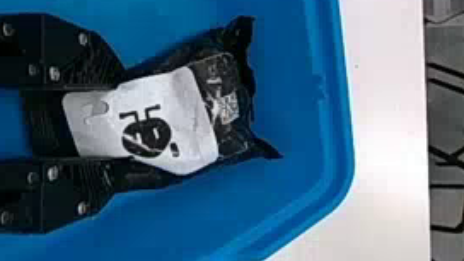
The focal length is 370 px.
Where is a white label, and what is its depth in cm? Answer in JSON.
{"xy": [142, 120], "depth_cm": 17.1}
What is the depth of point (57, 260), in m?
0.188
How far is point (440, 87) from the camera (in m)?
1.770
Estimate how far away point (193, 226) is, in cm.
19.8
